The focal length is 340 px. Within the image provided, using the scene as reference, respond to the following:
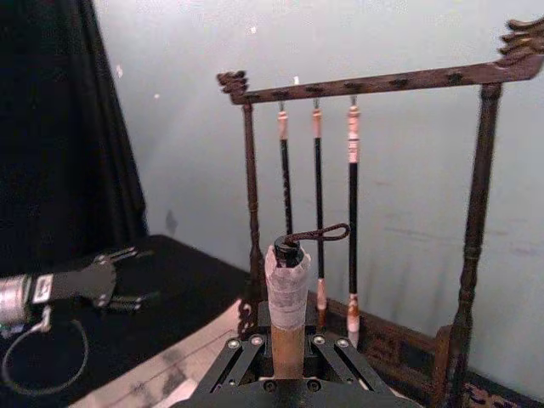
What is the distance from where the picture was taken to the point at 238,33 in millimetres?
545

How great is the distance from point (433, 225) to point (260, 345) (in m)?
0.335

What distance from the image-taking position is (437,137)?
370 mm

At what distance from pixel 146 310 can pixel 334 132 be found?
1.455ft

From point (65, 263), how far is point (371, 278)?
789 mm

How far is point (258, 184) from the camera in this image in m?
0.615

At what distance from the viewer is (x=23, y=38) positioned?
80.3 cm

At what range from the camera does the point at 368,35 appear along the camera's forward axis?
1.297ft

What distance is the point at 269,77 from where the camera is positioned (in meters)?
0.523

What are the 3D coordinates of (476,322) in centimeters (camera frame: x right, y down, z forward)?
(24.5, 14.1, 39.4)

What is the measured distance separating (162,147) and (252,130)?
0.501m

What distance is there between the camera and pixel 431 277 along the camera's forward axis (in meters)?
0.420

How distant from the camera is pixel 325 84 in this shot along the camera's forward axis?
1.018 ft

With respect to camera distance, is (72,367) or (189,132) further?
(189,132)

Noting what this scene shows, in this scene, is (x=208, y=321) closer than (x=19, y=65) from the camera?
Yes

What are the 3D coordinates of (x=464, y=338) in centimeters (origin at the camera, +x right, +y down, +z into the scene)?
(16.6, 11.5, 28.4)
